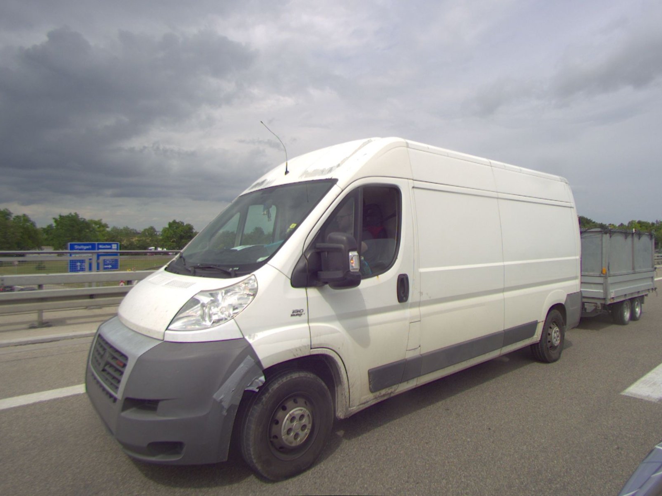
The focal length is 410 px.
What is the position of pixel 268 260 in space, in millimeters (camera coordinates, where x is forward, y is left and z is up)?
(3168, 480, -91)

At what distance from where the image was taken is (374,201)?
3.83m

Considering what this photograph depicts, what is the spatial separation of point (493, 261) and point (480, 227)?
14.6 inches

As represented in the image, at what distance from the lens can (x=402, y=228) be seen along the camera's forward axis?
3801 millimetres

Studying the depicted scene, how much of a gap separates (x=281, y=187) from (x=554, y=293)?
360 centimetres

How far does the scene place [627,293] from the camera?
6.86 meters

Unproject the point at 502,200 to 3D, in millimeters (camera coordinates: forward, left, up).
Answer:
(4418, -1868, 498)

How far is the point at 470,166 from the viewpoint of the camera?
163 inches

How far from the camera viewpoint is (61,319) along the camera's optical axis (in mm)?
7122

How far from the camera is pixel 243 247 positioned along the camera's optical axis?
440 cm

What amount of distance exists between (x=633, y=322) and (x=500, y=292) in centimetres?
535

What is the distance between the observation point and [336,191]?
121 inches

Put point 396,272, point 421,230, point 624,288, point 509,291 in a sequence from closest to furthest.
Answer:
point 396,272
point 421,230
point 509,291
point 624,288

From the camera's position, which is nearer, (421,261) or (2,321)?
(421,261)

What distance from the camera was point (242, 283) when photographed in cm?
295

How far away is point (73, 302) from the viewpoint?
6.87 meters

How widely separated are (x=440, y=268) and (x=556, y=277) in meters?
2.44

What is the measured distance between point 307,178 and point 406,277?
140 centimetres

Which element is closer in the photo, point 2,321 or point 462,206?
point 462,206

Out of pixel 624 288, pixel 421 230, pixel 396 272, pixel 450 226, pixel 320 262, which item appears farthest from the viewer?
pixel 624 288

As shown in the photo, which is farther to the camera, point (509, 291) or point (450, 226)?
point (509, 291)

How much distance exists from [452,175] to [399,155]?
71 centimetres

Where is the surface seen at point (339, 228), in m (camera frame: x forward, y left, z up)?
(3.01, -0.07, 0.14)
